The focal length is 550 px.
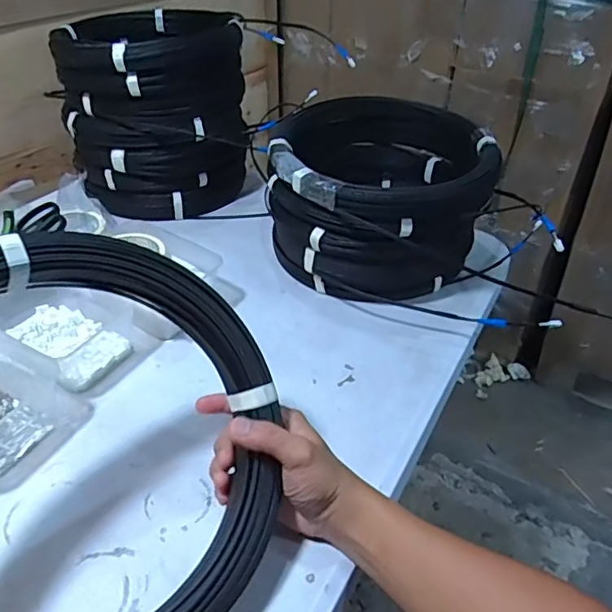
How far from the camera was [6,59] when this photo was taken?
0.933 m

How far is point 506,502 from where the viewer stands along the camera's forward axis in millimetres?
1294

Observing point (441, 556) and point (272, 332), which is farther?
point (272, 332)

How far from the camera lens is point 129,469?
52.3 centimetres

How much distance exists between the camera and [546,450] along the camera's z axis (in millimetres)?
1396

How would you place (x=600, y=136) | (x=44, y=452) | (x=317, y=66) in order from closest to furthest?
1. (x=44, y=452)
2. (x=600, y=136)
3. (x=317, y=66)

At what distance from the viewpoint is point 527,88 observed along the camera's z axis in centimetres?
120.5

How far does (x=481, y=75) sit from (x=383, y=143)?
56.6cm

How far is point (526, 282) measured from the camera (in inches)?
55.97

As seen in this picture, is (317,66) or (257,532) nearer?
(257,532)

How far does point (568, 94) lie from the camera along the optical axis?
1.197 meters

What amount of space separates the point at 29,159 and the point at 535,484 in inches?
52.16

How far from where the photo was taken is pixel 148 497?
19.64 inches

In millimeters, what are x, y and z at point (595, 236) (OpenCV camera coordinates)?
(688, -166, 1302)

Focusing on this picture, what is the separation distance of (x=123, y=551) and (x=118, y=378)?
0.212m

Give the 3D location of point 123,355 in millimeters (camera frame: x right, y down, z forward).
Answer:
(-211, 57, 631)

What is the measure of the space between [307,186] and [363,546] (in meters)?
0.383

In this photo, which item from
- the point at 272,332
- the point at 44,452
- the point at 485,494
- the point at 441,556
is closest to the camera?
the point at 441,556

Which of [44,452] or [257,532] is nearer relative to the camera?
[257,532]

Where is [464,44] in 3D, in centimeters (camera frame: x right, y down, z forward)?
(35.6, -58.8, 123.0)

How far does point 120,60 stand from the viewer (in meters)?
0.715

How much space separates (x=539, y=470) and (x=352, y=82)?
3.618 feet

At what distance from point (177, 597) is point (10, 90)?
92.2cm
